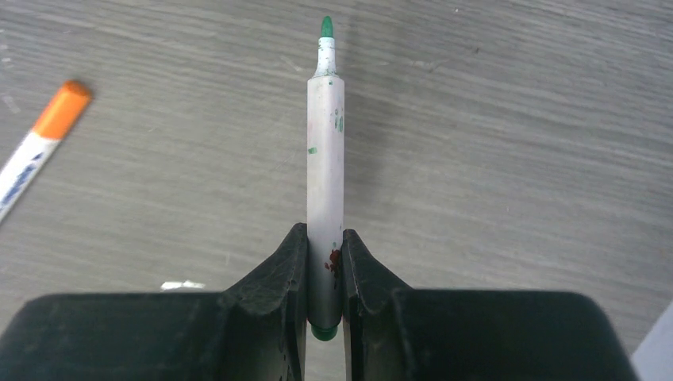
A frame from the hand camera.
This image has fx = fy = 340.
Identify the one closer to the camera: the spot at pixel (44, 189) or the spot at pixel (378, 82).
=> The spot at pixel (378, 82).
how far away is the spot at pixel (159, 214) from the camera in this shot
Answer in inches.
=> 7.6in.
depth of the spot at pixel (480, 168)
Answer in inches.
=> 6.9in.
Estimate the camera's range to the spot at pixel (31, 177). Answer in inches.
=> 7.2in.
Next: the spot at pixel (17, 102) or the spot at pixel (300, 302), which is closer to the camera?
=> The spot at pixel (300, 302).
